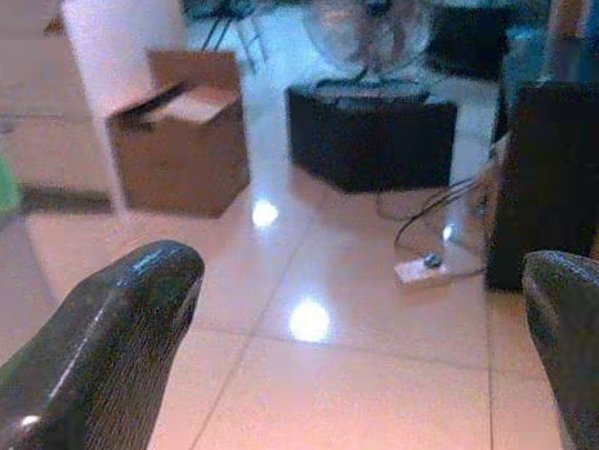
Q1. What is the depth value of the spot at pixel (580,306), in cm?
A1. ~8.1 cm

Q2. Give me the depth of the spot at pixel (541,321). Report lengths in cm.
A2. ~9.3 cm

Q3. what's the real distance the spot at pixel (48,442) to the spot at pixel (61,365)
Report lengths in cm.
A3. ~0.9 cm

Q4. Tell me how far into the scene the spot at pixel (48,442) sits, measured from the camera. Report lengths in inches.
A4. ~2.3 in

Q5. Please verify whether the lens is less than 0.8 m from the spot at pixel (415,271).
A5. No

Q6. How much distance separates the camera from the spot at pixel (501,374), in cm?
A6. ~103.1 cm

